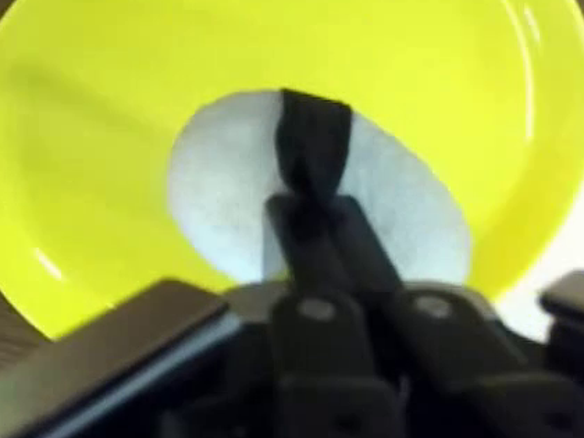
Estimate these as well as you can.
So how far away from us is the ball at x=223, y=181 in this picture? Seen from the camera, the ball at x=223, y=181 lies at a depth of 18.8 centimetres.
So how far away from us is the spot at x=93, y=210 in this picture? Seen from the camera, the spot at x=93, y=210 lies at a depth of 31.2 centimetres.
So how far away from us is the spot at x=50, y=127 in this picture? Seen from the camera, the spot at x=50, y=127 lies at a depth of 29.3 centimetres.
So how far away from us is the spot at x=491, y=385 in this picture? Seen from the camera, the spot at x=491, y=385 lies at a depth of 11.0 centimetres.
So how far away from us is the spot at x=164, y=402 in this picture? Seen from the camera, the spot at x=164, y=402 lies at a depth of 11.0 centimetres.
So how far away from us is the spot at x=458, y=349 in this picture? Seen from the camera, the spot at x=458, y=349 lies at a depth of 12.1 centimetres.
